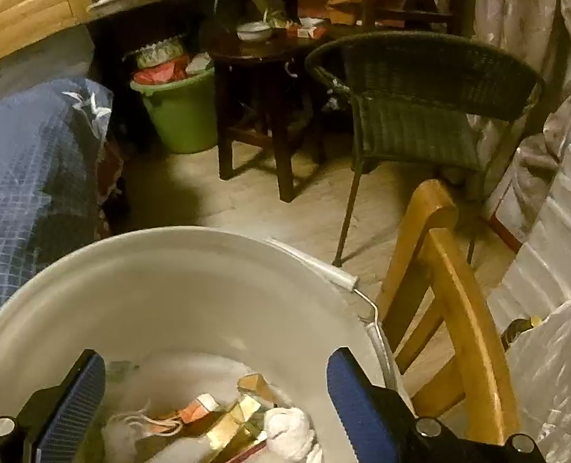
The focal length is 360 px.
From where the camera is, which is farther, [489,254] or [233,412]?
[489,254]

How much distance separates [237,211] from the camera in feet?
3.45

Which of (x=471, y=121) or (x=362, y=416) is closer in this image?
(x=362, y=416)

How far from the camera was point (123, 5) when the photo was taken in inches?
37.90

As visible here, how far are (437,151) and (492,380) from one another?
2.196 ft

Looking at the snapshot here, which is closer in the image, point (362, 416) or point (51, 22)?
point (362, 416)

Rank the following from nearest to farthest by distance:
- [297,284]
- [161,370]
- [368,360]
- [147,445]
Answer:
[368,360] → [297,284] → [147,445] → [161,370]

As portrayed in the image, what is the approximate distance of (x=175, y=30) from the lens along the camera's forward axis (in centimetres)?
108.8

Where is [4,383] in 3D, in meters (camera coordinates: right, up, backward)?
(-0.185, -0.102, -0.173)

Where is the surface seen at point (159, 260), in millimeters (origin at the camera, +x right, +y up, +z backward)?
(-86, -19, -239)

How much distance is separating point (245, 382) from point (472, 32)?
1.07 metres

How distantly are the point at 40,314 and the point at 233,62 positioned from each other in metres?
0.77

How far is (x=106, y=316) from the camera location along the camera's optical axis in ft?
0.83

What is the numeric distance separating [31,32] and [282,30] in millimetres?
1280

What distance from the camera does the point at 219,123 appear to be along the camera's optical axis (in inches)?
41.80

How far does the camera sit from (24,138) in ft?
1.46

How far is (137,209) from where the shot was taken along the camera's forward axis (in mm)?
1075

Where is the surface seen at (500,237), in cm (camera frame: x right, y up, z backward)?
(63.6, -0.5, -92.9)

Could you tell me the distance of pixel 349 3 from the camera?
0.96 meters

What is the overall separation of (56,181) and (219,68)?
2.182 ft

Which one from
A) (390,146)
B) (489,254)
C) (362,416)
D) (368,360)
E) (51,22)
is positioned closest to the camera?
(362,416)

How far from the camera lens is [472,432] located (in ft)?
0.56

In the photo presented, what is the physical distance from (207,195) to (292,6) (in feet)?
2.42
